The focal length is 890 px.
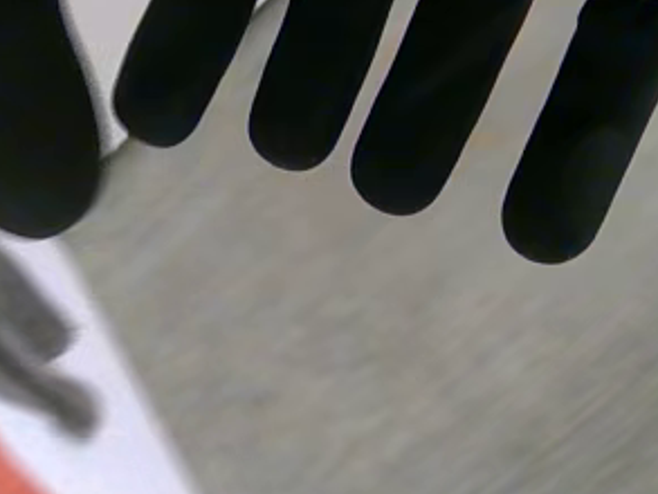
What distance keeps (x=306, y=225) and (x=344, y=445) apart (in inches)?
8.51

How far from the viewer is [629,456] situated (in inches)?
26.03

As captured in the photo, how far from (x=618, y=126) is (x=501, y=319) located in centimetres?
63.1

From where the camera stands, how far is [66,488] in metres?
0.63

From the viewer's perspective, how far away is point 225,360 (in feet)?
2.78

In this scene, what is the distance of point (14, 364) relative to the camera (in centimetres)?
65.3

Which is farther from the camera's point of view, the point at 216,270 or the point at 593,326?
the point at 216,270

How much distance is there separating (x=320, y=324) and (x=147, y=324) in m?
0.20

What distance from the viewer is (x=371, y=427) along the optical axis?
0.76 meters

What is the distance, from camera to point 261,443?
0.80m

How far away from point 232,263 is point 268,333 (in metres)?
0.09

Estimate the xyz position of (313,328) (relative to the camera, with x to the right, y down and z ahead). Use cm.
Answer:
(-1.6, 7.5, 81.6)

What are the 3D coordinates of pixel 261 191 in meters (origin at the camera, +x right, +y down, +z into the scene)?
(-0.069, -0.055, 0.896)

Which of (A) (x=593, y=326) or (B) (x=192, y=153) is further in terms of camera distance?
(B) (x=192, y=153)

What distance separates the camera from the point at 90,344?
867 millimetres

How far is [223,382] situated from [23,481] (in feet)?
0.94

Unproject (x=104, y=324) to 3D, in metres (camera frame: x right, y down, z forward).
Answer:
(-0.239, 0.082, 0.925)

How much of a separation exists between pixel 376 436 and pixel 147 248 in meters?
0.34

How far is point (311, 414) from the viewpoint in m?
0.79

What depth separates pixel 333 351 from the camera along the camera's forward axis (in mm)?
798
